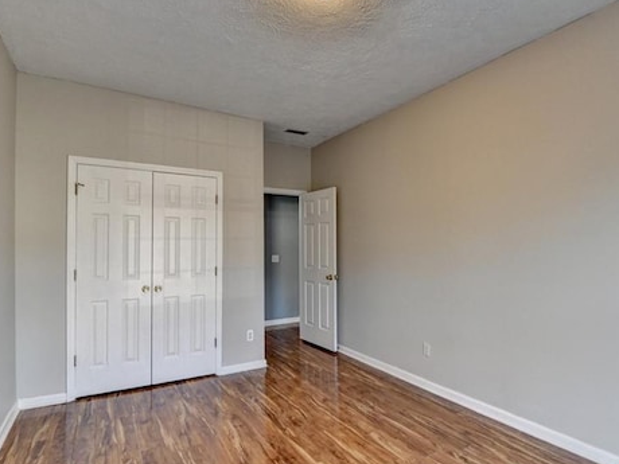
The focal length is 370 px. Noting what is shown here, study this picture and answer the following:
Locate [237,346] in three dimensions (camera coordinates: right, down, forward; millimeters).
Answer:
(-772, 1248, 3963)

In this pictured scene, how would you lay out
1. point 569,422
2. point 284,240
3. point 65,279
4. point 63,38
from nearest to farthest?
point 569,422 < point 63,38 < point 65,279 < point 284,240

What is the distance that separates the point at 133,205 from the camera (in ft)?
11.6

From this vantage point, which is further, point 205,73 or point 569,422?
point 205,73

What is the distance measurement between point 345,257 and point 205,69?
101 inches

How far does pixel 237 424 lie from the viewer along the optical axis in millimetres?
2722

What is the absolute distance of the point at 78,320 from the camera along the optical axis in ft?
10.7

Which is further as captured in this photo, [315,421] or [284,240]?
[284,240]

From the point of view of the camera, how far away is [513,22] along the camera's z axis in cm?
238

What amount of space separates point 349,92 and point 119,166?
7.32ft

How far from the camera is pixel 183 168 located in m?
3.79

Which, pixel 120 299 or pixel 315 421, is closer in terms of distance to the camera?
pixel 315 421

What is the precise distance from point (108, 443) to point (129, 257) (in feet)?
5.20

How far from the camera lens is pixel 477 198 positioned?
2978mm

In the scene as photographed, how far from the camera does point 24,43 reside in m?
2.76

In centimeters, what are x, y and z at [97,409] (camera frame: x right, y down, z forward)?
(-173, 147, 303)

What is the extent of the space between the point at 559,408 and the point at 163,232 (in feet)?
11.7

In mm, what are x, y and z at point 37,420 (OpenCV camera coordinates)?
(-2084, 1453, 2850)

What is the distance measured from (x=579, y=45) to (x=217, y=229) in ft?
11.0

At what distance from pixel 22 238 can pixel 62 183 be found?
21.5 inches

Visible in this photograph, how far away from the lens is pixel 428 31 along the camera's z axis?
2491 mm

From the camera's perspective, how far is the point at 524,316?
2.59 meters

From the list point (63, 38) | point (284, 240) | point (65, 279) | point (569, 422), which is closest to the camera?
point (569, 422)
